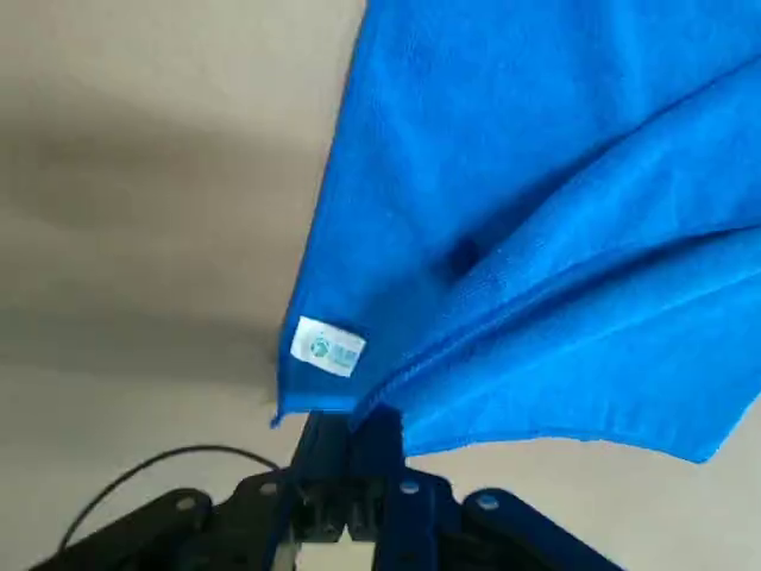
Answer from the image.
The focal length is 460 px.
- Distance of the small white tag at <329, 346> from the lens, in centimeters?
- The camera is 23.0 cm from the small white tag at <329, 346>.
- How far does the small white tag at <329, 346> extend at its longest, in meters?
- My estimate is 0.036 m.
